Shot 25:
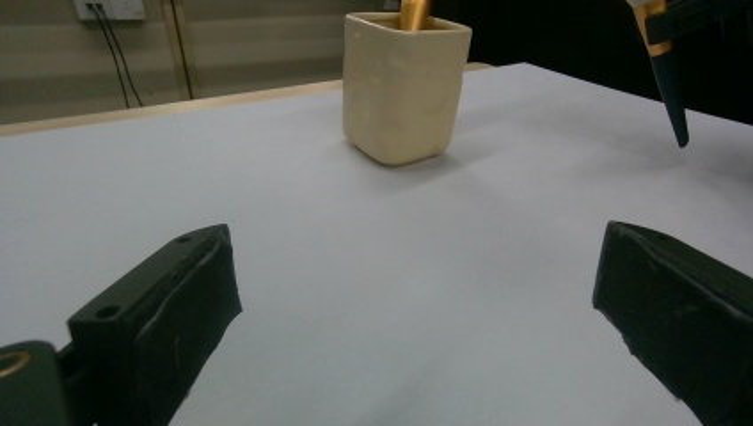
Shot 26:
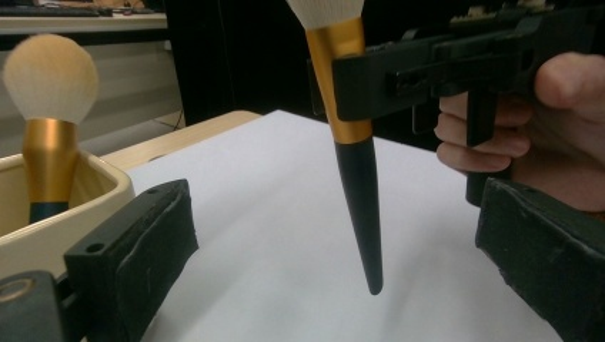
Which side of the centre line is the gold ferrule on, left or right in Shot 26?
left

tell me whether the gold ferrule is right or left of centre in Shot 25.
right

